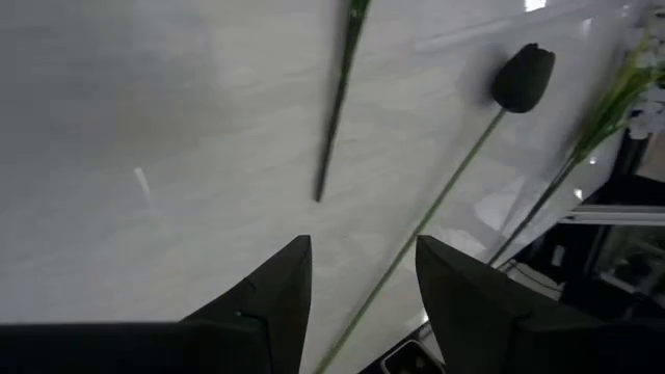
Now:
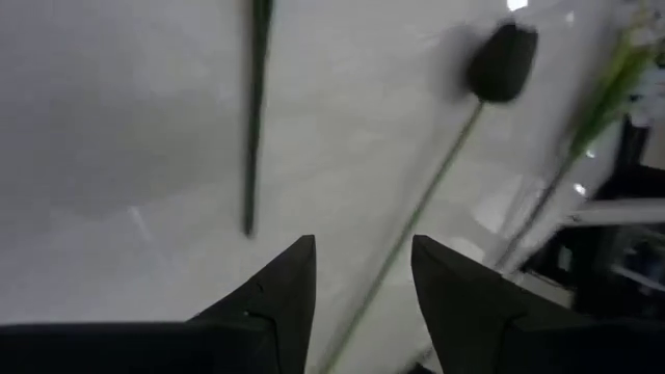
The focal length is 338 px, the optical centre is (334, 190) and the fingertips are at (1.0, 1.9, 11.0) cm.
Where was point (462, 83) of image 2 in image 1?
[487, 93]
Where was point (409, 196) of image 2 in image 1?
[432, 189]
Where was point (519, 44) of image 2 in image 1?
[538, 64]
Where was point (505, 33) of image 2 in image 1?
[527, 52]
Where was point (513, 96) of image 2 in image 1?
[530, 108]
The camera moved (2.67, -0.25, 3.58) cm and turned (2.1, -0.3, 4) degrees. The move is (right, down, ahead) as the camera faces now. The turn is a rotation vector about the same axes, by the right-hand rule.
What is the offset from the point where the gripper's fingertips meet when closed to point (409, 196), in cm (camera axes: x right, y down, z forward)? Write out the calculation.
Match in image 1: (432, 189)
Lens distortion: small
With the camera's turn undone = (432, 189) rotated by (-2.1, 0.3, -4) degrees = (434, 194)
Shift in x = 434 - 409 = 25 px
Pixels from centre = 434 - 334 = 100 px
Depth = (focal length × move right - pixels from centre × move ahead) / shift = (338 × 2.67 - 100 × 3.58) / 25 = (902.46 - 358) / 25 = 544.46 / 25 = 21.8 cm
Right of the camera = (x - centre x) × depth / focal length = (409 - 334) × 21.8 / 338 = 4.8 cm
Down from the camera = (y - centre y) × depth / focal length = (196 - 190) × 21.8 / 338 = 0.4 cm
Offset = (right, down, depth) - fingertips = (4.8, 0.4, 21.8) - (1.0, 1.9, 11.0) = (3.8, -1.5, 10.8) cm
Between the fingers? no
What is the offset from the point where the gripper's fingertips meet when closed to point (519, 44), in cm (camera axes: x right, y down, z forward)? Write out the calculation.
Match in image 1: (538, 64)
Lens distortion: small
With the camera's turn undone = (538, 64) rotated by (-2.1, 0.3, -4) degrees = (529, 64)
Shift in y = 64 - 44 = 20 px
Pixels from centre = 64 - 190 = -126 px
Depth = (focal length × move down - pixels from centre × move ahead) / shift = (338 × (-0.25) - (-126) × 3.58) / 20 = (-84.5 - (-451.08)) / 20 = 366.58 / 20 = 18.3 cm
Right of the camera = (x - centre x) × depth / focal length = (519 - 334) × 18.3 / 338 = 10.0 cm
Down from the camera = (y - centre y) × depth / focal length = (44 - 190) × 18.3 / 338 = -7.9 cm
Offset = (right, down, depth) - fingertips = (10.0, -7.9, 18.3) - (1.0, 1.9, 11.0) = (9.0, -9.8, 7.3) cm
Between the fingers? no
